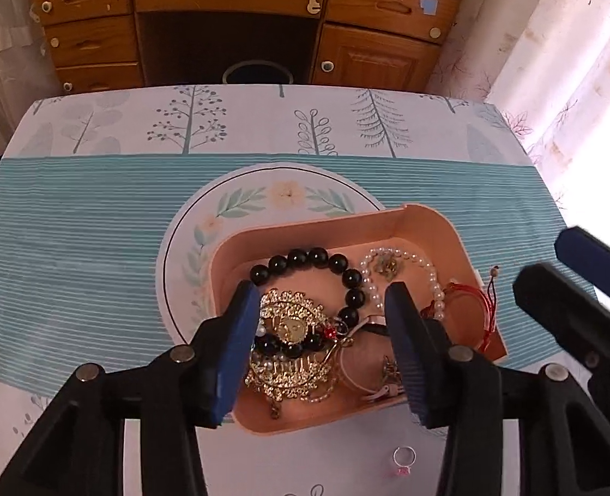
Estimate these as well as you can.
Query: What is the distance between the camera and the point at column 67, row 32? (in inches) Format: JSON
Result: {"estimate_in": 24.2}
Query: Which object lies further away from the lens, the point at column 271, row 323 or the point at column 479, row 193? Format: JSON
Result: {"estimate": "point at column 479, row 193"}
Query: Between the point at column 95, row 357 and the point at column 391, row 198, which is nearer the lens? Format: JSON
Result: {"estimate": "point at column 95, row 357"}
